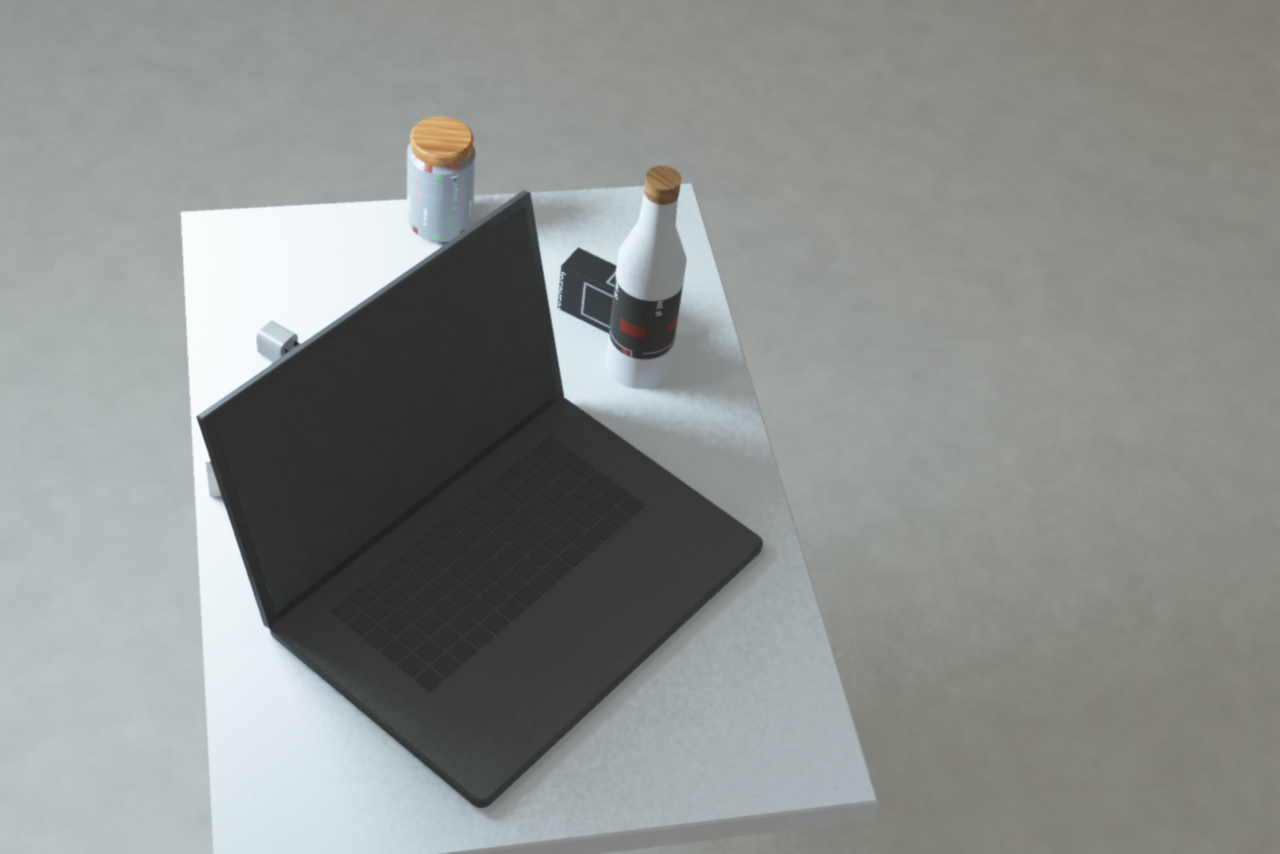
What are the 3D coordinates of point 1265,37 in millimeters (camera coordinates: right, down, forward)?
(1225, -763, 3764)

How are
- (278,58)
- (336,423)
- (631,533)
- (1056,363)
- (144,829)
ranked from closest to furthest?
(336,423)
(631,533)
(144,829)
(1056,363)
(278,58)

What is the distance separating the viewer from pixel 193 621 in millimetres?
2639

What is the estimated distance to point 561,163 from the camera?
3.328 meters

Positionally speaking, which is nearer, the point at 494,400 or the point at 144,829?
the point at 494,400

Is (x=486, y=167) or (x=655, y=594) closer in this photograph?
(x=655, y=594)

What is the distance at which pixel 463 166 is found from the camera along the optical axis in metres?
1.792

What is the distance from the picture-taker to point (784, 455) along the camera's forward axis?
293.8 cm

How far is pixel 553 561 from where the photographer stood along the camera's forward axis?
1603 mm

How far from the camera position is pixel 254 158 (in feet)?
10.705

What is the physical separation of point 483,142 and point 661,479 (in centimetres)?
178.0

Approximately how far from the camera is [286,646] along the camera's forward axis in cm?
153.2

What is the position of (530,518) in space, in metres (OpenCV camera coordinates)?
(-0.093, 0.078, 1.631)

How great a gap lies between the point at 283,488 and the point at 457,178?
0.427m

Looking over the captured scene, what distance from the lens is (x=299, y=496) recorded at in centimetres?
150.7

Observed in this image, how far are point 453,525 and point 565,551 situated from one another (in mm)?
97

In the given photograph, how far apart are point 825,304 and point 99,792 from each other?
1392 millimetres
